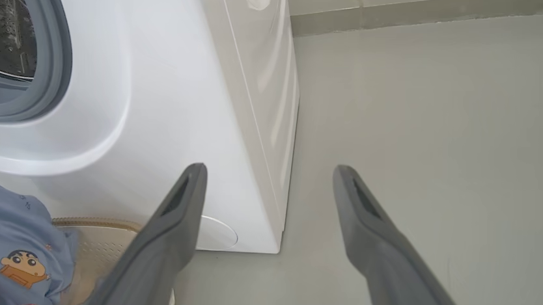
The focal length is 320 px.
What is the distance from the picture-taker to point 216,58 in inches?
9.58

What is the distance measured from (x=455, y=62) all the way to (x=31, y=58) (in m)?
0.878

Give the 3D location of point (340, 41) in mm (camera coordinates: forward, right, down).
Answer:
(870, 196, -311)

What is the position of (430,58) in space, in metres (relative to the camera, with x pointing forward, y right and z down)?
(0.743, 0.378, -0.225)

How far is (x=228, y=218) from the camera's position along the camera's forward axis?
1.370ft

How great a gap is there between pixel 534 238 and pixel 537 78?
15.03 inches

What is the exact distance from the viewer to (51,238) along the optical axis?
0.362m

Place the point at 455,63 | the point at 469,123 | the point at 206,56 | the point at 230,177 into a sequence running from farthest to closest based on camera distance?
the point at 455,63 > the point at 469,123 > the point at 230,177 > the point at 206,56

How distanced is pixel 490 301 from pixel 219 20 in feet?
1.493

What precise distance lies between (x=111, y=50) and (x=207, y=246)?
32.8 cm

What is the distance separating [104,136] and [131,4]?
17.4cm

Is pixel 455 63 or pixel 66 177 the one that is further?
pixel 455 63

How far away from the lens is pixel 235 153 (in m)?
0.322

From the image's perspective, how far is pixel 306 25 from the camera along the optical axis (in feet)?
2.862

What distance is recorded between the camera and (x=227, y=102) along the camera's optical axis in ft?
0.899

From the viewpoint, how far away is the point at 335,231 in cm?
50.7

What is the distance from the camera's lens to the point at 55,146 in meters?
0.377

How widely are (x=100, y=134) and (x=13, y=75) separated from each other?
0.670 ft

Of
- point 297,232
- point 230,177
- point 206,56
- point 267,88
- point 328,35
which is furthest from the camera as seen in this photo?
point 328,35

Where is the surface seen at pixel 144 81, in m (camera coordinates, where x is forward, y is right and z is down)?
(0.266, -0.109, -0.061)

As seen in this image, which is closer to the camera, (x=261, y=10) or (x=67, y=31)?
(x=67, y=31)

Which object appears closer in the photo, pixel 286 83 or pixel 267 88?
pixel 267 88

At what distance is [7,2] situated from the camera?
53.4 cm
